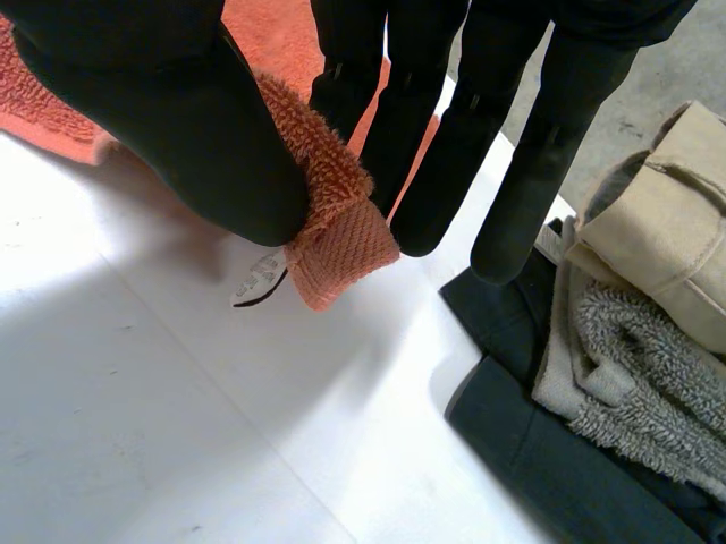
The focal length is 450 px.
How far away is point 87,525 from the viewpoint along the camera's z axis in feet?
0.36

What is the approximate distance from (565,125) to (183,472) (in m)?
0.14

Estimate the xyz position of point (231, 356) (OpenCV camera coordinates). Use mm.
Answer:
(-45, 31, 157)

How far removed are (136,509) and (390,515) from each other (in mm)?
86

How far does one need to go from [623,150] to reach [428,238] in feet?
1.70

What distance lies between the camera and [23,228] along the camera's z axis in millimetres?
140

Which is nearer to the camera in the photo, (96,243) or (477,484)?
(96,243)

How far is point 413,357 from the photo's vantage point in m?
0.21

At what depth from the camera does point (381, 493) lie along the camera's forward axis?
16.3 centimetres

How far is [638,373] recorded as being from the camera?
19.1 centimetres

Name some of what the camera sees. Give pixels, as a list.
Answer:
- white label [259,280]

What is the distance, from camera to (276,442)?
15.0cm

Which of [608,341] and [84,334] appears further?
[608,341]

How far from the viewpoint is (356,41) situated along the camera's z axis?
0.12 metres

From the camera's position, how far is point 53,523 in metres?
0.11

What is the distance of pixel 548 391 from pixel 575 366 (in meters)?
0.02

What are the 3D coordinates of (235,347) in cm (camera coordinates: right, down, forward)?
(-4.4, 2.8, 15.9)
